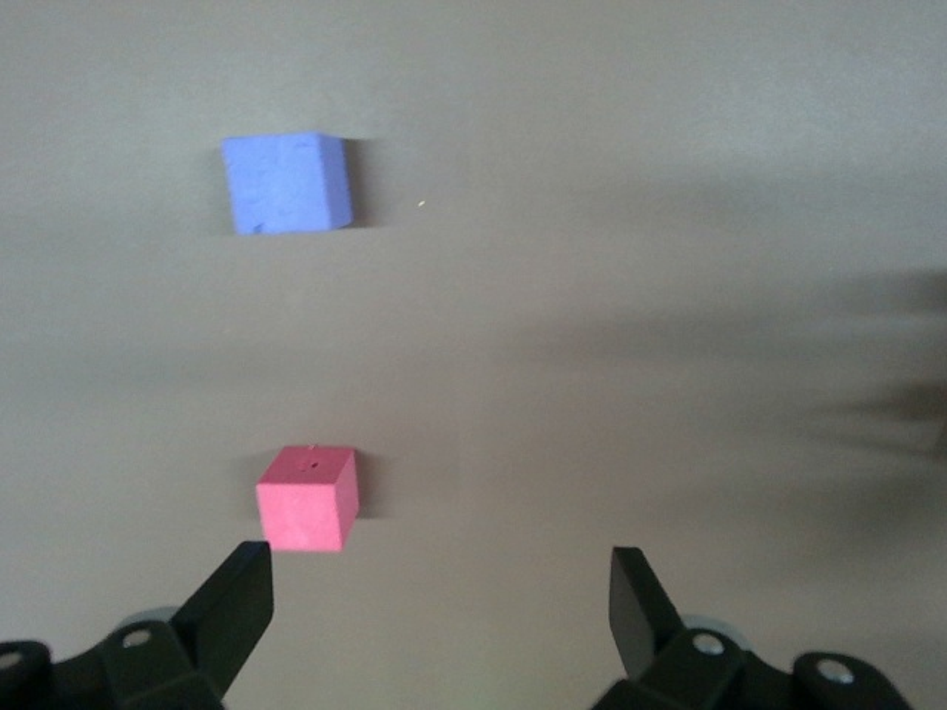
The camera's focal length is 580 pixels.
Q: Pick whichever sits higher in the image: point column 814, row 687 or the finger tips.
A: The finger tips are higher in the image.
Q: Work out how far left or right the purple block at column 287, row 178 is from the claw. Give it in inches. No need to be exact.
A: Something like 4 inches left.
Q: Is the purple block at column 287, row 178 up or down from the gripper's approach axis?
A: Move the gripper up.
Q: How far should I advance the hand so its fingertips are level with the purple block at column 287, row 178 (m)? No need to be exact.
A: 0.20 meters in the pointing direction.
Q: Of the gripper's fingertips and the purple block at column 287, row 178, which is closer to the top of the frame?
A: The purple block at column 287, row 178 is closer to the top edge than the gripper's fingertips.
